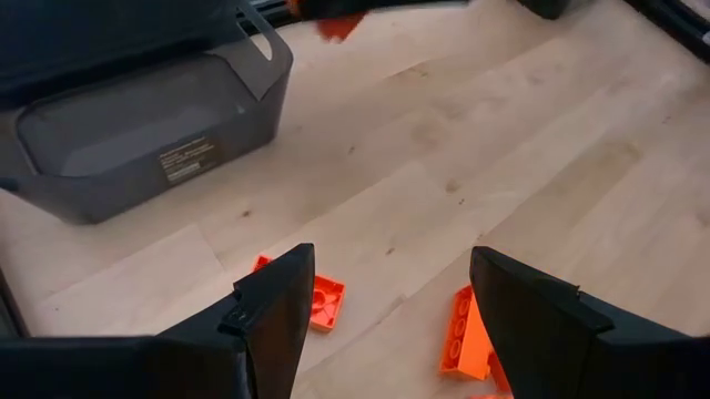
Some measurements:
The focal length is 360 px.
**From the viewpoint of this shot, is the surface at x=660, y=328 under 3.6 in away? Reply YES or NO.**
YES.

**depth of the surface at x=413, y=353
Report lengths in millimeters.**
263

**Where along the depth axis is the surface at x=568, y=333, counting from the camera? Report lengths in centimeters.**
6.3

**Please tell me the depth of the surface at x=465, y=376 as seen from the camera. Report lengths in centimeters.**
24.3

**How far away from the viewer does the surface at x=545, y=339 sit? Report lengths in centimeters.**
7.0

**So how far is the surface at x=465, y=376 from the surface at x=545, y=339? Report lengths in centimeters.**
19.9

